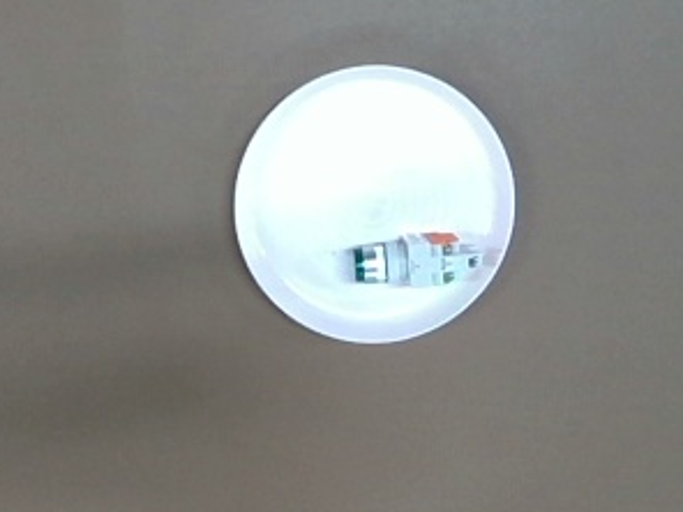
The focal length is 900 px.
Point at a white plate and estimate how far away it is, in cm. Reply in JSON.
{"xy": [372, 153], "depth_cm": 60.0}
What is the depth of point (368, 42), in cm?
59.3
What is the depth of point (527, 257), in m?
0.61
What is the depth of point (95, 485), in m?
0.65
